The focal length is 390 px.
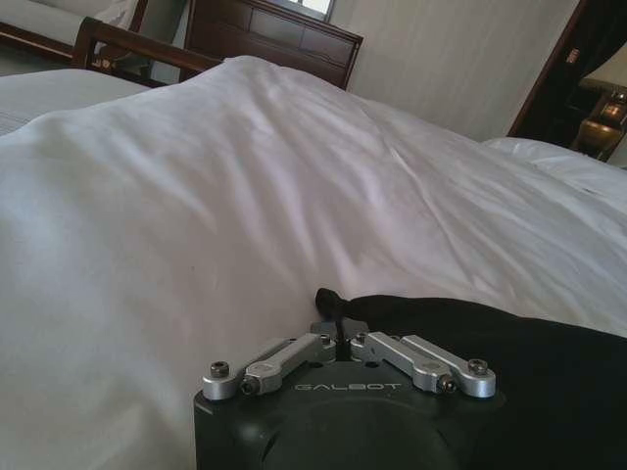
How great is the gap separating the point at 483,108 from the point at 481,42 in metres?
0.53

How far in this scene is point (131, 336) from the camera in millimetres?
141

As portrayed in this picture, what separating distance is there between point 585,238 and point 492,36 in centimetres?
322.8

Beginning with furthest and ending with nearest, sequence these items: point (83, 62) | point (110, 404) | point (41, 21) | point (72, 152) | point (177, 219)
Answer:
1. point (41, 21)
2. point (83, 62)
3. point (72, 152)
4. point (177, 219)
5. point (110, 404)

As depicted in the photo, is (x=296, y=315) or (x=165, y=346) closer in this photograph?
(x=165, y=346)

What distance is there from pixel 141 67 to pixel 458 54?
252.6 cm

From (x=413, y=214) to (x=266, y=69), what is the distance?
3.098 feet

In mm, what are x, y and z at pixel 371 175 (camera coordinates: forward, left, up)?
(449, -64, 75)

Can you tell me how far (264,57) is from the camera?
268.3 centimetres

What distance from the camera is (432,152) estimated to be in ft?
2.52

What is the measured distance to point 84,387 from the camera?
119 mm

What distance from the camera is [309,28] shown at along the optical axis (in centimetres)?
261.4

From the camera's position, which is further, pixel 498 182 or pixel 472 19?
pixel 472 19

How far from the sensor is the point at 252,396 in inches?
4.77

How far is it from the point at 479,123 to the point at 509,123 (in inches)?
10.89

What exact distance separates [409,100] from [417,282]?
11.042 feet

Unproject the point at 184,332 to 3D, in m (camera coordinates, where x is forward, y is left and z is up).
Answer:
(0.152, 0.052, -0.036)

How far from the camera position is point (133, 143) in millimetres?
303

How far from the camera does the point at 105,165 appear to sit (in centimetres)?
25.4

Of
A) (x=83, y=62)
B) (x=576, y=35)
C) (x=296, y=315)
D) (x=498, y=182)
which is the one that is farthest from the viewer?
(x=576, y=35)

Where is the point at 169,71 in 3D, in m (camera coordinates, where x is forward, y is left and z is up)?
(3.053, 1.168, 1.344)

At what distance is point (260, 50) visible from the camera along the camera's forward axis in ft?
8.74
